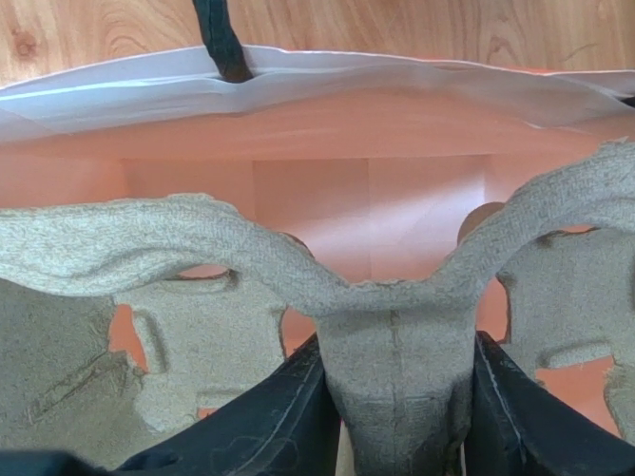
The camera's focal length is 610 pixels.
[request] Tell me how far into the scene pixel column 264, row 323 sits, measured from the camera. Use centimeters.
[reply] From where the picture was taken, pixel column 264, row 323 is about 14 centimeters away.
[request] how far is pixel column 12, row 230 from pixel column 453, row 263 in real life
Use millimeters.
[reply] A string stretched from pixel column 453, row 263 to pixel column 12, row 230 would measure 75 millimeters.
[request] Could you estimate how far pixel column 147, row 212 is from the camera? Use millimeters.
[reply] In this image, the depth of pixel column 147, row 212 is roughly 105 millimeters.
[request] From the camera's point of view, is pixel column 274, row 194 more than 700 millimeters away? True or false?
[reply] false
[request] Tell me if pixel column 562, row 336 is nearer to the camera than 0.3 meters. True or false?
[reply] true
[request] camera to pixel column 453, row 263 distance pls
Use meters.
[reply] The camera sees pixel column 453, row 263 at a depth of 0.10 meters.
